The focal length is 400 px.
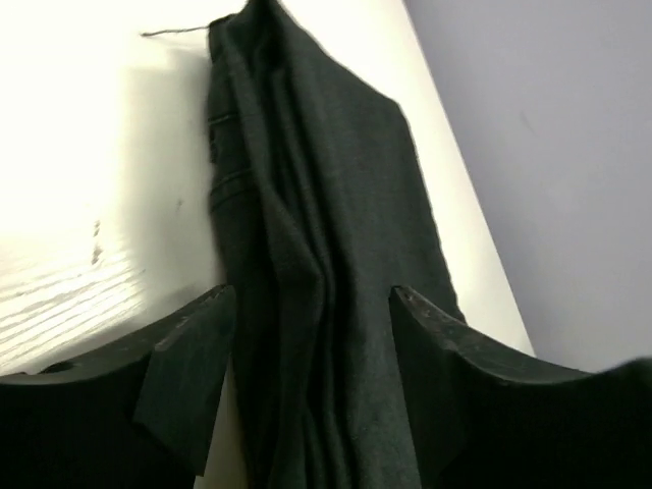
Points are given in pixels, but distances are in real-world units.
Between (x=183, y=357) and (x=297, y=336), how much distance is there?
0.198 feet

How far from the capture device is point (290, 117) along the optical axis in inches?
6.98

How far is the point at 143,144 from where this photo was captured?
180 millimetres

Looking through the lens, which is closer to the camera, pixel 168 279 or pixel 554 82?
pixel 168 279

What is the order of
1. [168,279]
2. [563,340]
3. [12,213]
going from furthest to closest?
1. [563,340]
2. [168,279]
3. [12,213]

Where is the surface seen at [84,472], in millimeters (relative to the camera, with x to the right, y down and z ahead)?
(-40, 36, 64)

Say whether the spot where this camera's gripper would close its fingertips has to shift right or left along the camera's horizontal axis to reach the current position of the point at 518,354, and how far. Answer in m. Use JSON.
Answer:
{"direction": "right", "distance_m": 0.045}

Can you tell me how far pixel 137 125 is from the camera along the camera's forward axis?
180 millimetres

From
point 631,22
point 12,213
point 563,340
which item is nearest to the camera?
point 12,213

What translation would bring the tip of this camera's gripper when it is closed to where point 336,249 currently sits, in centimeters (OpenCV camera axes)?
(0.9, -1.7, 1.3)

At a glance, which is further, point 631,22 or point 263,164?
point 631,22

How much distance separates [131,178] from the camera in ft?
0.564

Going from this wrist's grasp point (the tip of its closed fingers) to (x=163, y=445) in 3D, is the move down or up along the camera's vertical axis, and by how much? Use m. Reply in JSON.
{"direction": "down", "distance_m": 0.027}

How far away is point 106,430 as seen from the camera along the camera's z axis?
0.215ft

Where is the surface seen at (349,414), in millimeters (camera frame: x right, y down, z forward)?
(8, 65, 158)

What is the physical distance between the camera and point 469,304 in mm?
427

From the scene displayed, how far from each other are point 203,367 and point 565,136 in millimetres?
537

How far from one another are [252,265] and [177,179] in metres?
0.059

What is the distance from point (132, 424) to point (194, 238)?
12.3cm

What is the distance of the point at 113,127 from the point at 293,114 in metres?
0.078

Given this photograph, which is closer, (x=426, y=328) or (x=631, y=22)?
(x=426, y=328)

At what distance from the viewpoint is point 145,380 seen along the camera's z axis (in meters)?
0.079

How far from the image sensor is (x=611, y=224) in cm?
50.1

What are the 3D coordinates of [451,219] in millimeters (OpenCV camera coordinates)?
(138, -35, 449)

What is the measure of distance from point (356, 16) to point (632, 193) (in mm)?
388

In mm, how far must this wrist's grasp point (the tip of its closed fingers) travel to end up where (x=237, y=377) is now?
51

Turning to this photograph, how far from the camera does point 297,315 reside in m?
0.154
